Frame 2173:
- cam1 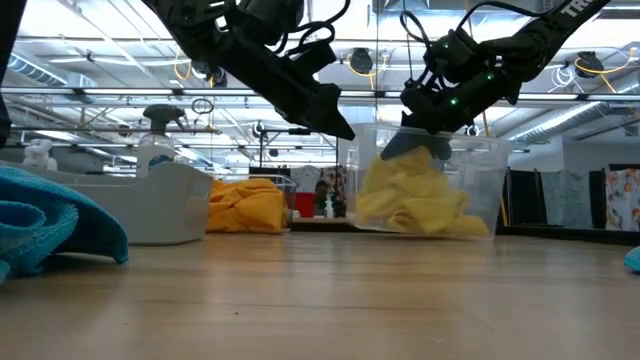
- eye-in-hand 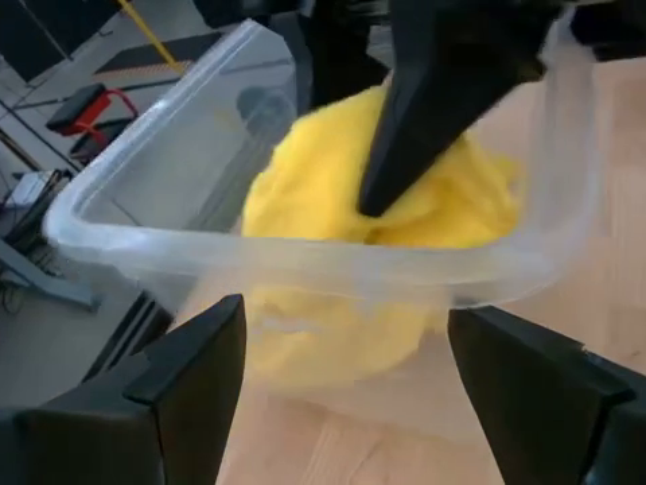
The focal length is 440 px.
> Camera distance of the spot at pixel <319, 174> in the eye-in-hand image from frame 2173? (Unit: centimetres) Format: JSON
{"value_cm": 16.4}
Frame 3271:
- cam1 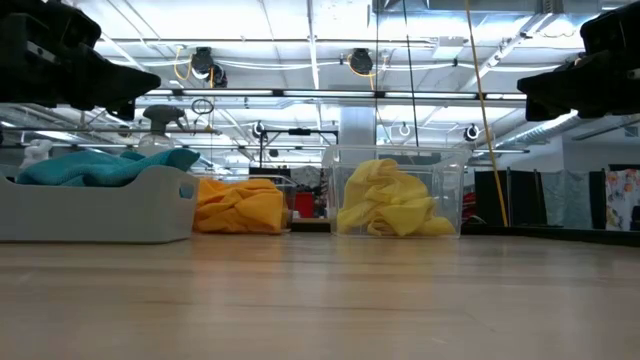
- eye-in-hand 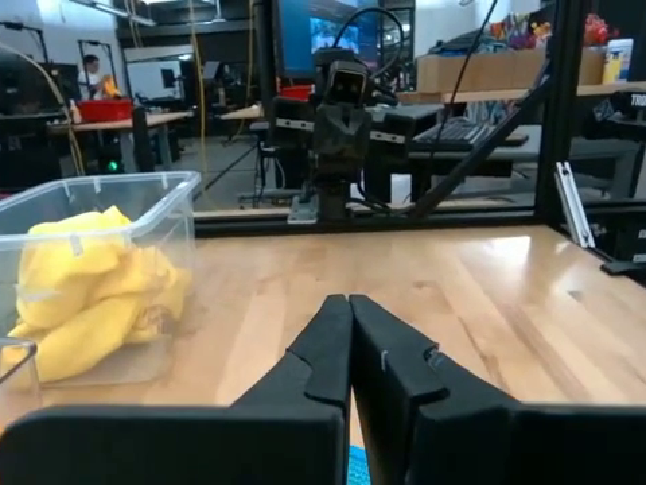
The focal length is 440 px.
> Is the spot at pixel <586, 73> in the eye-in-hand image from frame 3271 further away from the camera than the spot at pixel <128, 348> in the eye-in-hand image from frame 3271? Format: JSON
{"value": true}
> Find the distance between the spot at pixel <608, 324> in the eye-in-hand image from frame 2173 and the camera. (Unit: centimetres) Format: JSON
{"value_cm": 24.2}
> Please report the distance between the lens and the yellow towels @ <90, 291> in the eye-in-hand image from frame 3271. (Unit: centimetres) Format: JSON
{"value_cm": 37.9}
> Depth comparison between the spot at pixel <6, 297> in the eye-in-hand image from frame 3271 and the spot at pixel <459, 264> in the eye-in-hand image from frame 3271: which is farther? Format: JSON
{"value": "spot at pixel <459, 264> in the eye-in-hand image from frame 3271"}
